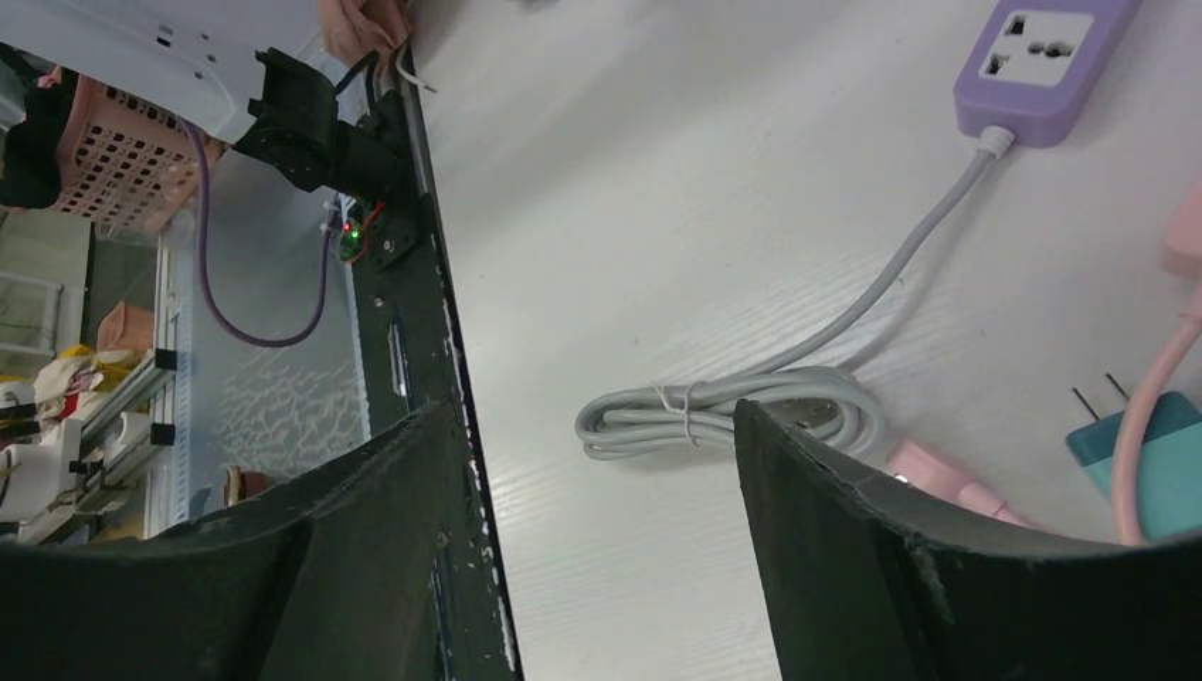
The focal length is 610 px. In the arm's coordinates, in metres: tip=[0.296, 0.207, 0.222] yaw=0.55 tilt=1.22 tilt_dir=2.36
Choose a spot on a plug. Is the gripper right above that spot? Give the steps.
Plug: at (1049, 39)
Where the gripper would land: (821, 462)
Offset right in the image ≈ 0.127 m
Offset up in the image ≈ 0.181 m
Image right, in the arm's axes = (cos(yaw), sin(yaw)) = (cos(0.55), sin(0.55)) = (0.853, 0.523)
Image up, in the arm's axes = (-sin(yaw), cos(yaw)) = (-0.523, 0.853)
Move = offset right × image right + offset up × image up = 0.127 × (0.853, 0.523) + 0.181 × (-0.523, 0.853) = (0.014, 0.221) m
New position = tip + move = (0.296, 0.207) + (0.014, 0.221) = (0.310, 0.428) m
Length of the move = √(0.014² + 0.221²) = 0.221 m
Lined up (within 0.02 m)? 0.221 ≥ 0.02, so no
